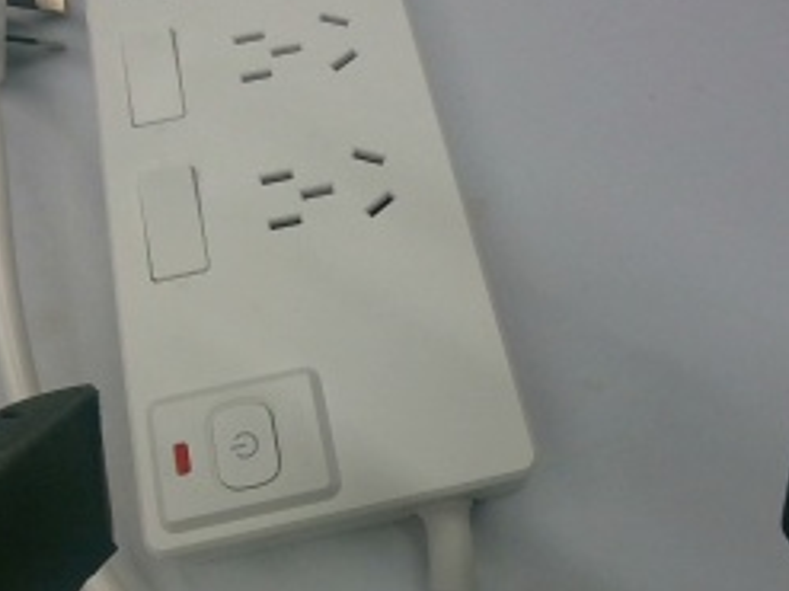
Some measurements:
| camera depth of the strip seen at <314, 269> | 163 mm |
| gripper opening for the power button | 13 mm |
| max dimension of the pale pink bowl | not in frame |
